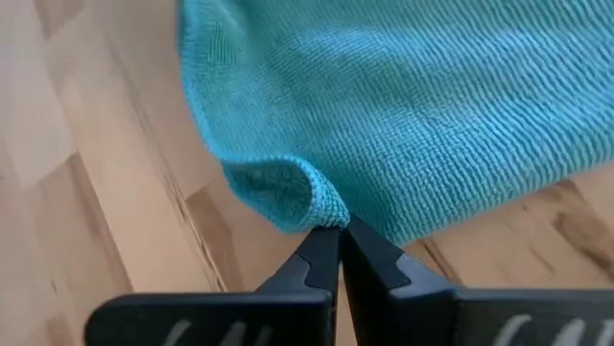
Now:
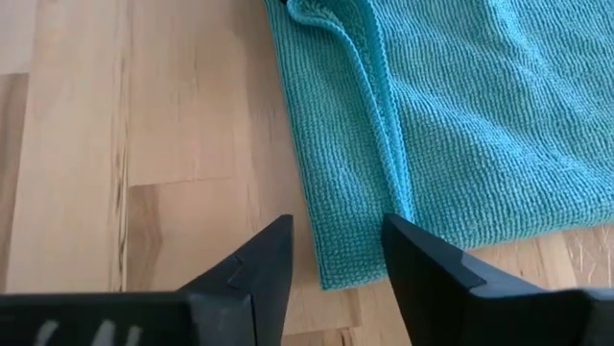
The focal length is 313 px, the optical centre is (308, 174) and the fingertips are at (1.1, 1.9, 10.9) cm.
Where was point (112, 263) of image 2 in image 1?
[203, 264]
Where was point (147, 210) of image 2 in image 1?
[208, 211]
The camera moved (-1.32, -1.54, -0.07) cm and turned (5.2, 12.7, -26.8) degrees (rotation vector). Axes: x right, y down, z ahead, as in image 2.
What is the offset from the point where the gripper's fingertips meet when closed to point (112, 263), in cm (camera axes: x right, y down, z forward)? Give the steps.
Same point in image 1: (203, 264)
Lens distortion: small
Without the rotation = (203, 264) rotated by (-5.2, -12.7, 26.8) degrees = (74, 224)
Disparity in y = 224 − 263 = -39 px
Pixels from centre = 224 − 174 = 50 px
Depth = (focal length × move down − pixels from centre × move ahead) / disparity = (313 × (-1.54) − 50 × (-0.07)) / (-39) = (-482.02 − (-3.5)) / (-39) = -478.52 / (-39) = 12.3 cm
Right of the camera = (x − centre x) × depth / focal length = (112 − 308) × 12.3 / 313 = -7.7 cm
Down from the camera = (y − centre y) × depth / focal length = (263 − 174) × 12.3 / 313 = 3.5 cm
From the fingertips = (right, down, depth) − fingertips = (-7.7, 3.5, 12.3) − (1.1, 1.9, 10.9) = (-8.8, 1.6, 1.4) cm
Between the fingers? no
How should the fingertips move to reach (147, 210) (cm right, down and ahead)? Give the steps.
Same point in image 1: (208, 211)
Lens distortion: small
Without the rotation = (208, 211) rotated by (-5.2, -12.7, 26.8) degrees = (112, 172)
Disparity in y = 172 − 210 = -38 px
Pixels from centre = 172 − 174 = -2 px
Depth = (focal length × move down − pixels from centre × move ahead) / disparity = (313 × (-1.54) − (-2) × (-0.07)) / (-38) = (-482.02 − 0.14) / (-38) = -482.16 / (-38) = 12.7 cm
Right of the camera = (x − centre x) × depth / focal length = (147 − 308) × 12.7 / 313 = -6.5 cm
Down from the camera = (y − centre y) × depth / focal length = (210 − 174) × 12.7 / 313 = 1.5 cm
From the fingertips = (right, down, depth) − fingertips = (-6.5, 1.5, 12.7) − (1.1, 1.9, 10.9) = (-7.6, -0.4, 1.8) cm
Between the fingers? no
